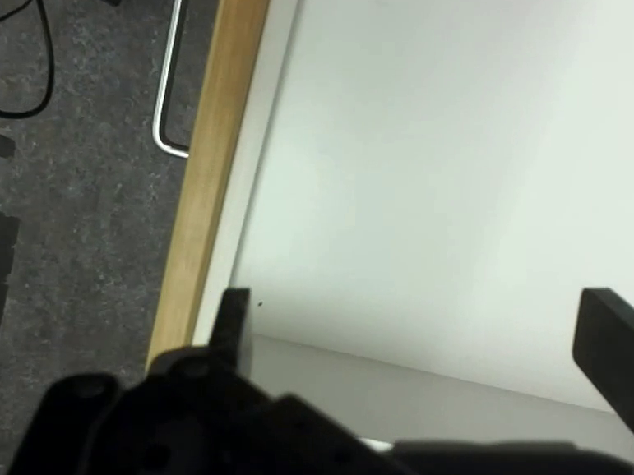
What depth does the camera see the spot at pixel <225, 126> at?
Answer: The z-distance from the camera to the spot at pixel <225, 126> is 28 centimetres.
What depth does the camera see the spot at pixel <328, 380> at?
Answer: The z-distance from the camera to the spot at pixel <328, 380> is 43 centimetres.
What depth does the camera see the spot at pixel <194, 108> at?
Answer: The z-distance from the camera to the spot at pixel <194, 108> is 109 centimetres.
